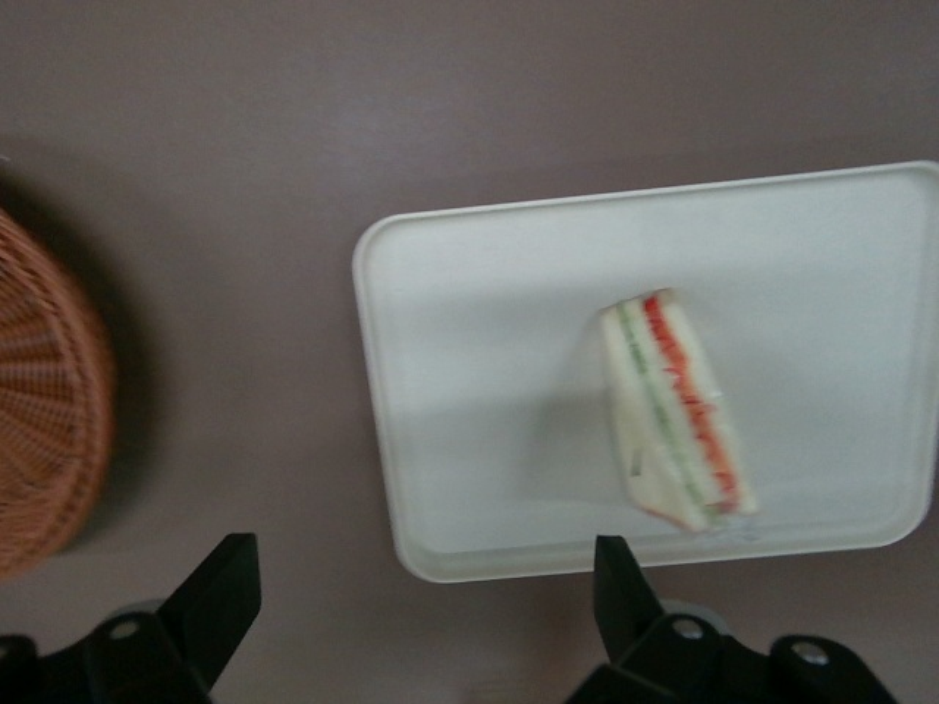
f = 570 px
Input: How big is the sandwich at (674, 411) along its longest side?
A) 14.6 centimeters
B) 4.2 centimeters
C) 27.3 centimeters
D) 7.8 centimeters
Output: A)
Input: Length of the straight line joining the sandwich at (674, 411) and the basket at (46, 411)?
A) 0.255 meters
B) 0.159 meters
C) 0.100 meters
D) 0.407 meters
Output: D)
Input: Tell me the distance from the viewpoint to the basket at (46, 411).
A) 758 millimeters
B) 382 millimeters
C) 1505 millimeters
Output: B)
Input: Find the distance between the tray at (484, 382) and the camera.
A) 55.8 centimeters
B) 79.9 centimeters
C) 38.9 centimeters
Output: C)
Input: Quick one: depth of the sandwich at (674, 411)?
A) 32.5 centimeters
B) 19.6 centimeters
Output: A)
